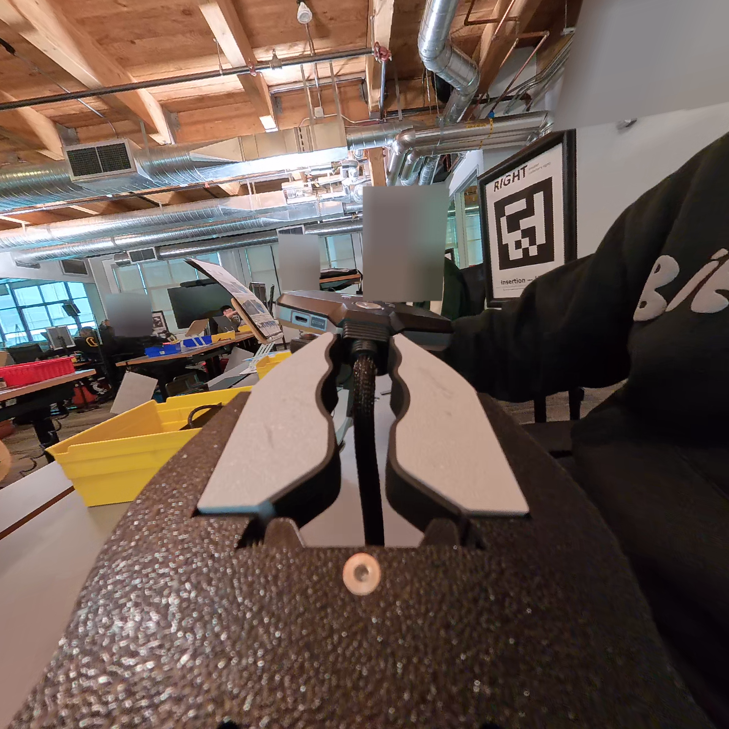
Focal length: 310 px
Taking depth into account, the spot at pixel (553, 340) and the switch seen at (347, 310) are 1.0 feet apart.
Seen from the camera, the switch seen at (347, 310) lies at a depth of 0.5 feet.
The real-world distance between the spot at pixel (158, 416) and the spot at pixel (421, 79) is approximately 15.6 feet.
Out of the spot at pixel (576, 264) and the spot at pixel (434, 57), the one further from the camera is the spot at pixel (434, 57).
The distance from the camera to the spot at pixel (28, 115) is 10.5 feet.
